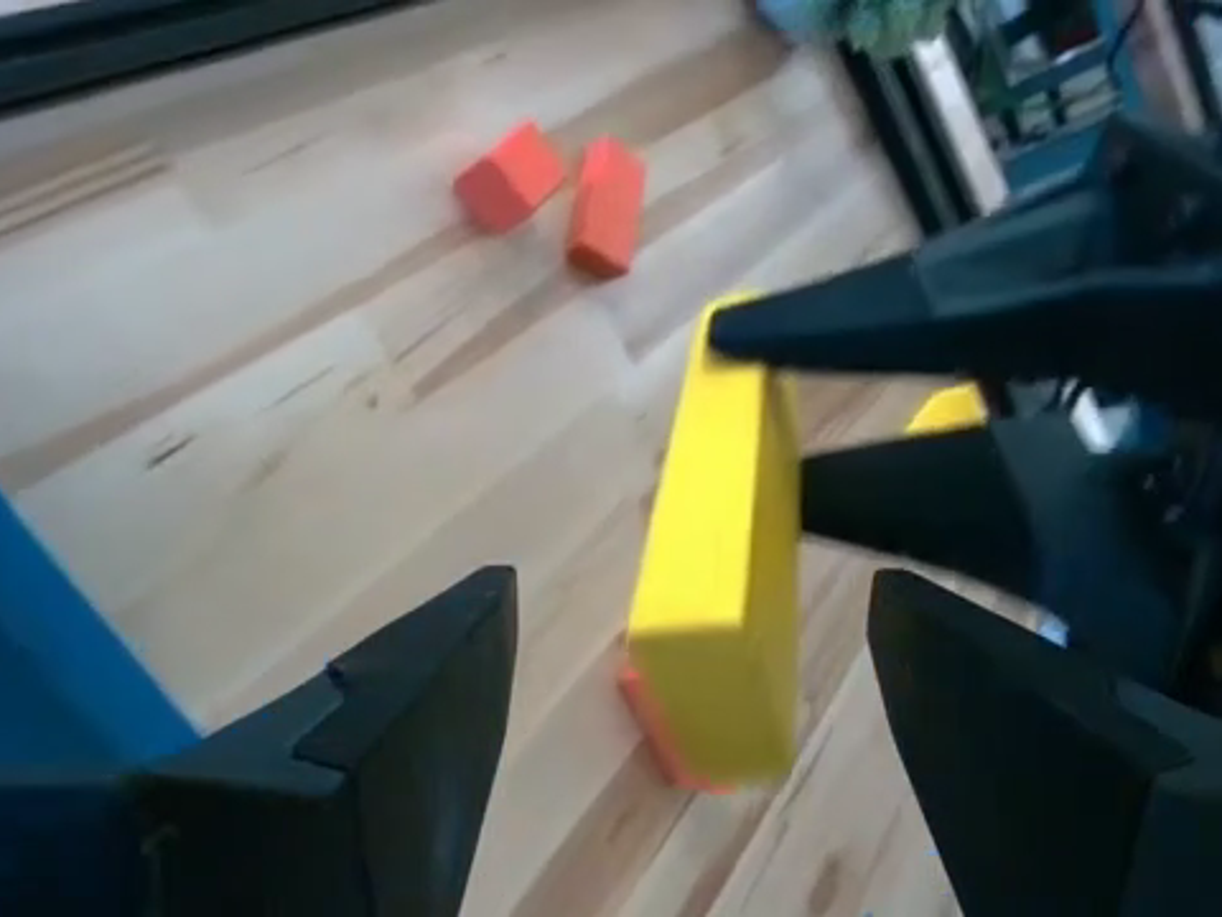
What's the depth to the orange cube at pixel (512,179) in centimetres? Digits only.
Answer: 33.7
From this photo, how wide is the orange cube at pixel (512,179) in centimetres? Digits only.
Answer: 2.9
I'd like the real length of the orange cube at pixel (512,179), please. Measure in centimetres. Digits only.
Answer: 4.4
